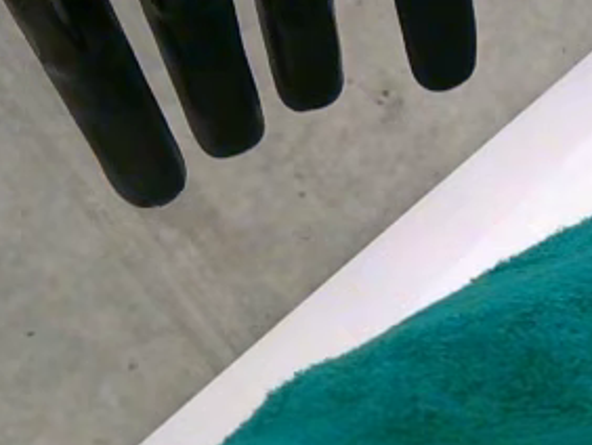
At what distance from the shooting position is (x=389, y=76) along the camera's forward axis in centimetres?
61.5

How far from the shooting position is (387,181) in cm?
59.9

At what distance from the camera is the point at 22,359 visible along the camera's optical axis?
0.476 meters

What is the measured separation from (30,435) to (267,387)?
14.6 cm

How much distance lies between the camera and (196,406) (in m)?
0.480

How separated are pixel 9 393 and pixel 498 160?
328 mm

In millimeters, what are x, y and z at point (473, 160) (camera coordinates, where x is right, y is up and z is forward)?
(132, 46, 606)

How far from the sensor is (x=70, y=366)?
48.6 centimetres

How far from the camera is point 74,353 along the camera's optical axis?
0.488 meters

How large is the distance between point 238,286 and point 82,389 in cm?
11.2

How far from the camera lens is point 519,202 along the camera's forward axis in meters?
0.418

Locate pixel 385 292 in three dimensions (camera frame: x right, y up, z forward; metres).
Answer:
(0.047, -0.037, 0.430)

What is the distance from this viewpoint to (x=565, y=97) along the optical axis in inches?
23.72

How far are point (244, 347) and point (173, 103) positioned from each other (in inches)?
6.22

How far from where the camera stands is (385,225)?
592 mm

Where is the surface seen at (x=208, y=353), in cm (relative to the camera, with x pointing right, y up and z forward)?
(-5.2, -8.2, 52.1)
